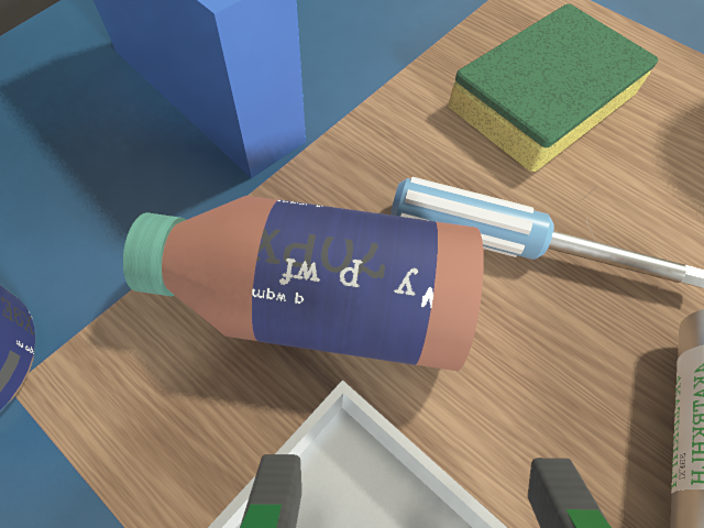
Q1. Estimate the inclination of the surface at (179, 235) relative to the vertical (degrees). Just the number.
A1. 60

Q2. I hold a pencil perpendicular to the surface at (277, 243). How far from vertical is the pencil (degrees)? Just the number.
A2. 7

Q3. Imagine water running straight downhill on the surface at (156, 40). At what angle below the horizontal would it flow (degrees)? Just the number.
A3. 90

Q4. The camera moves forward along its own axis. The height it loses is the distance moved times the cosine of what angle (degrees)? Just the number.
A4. 29

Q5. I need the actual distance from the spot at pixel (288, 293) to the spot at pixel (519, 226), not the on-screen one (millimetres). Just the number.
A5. 104

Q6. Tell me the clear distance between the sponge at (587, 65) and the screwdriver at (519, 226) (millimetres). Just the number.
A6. 33

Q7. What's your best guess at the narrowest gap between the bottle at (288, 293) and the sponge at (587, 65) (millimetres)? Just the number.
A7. 71

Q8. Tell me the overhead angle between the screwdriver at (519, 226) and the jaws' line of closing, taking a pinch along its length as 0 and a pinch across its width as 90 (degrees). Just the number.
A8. 16

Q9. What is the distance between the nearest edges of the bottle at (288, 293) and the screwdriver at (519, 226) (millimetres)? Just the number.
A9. 12

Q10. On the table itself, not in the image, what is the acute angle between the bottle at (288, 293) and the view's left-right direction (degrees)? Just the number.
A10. 8

